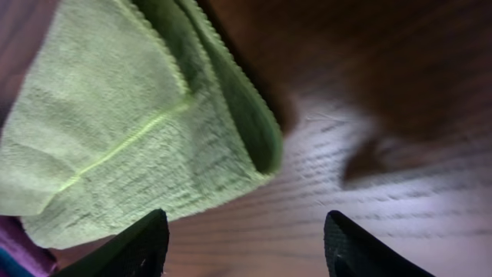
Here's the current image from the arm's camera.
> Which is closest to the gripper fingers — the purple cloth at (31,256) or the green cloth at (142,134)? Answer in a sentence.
The green cloth is closer.
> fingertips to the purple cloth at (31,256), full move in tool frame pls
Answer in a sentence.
It's 12.6 inches left, 9.7 inches down and 7.5 inches forward in the gripper's frame.
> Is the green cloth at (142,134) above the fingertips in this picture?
Yes.
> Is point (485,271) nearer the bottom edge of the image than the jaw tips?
Yes.
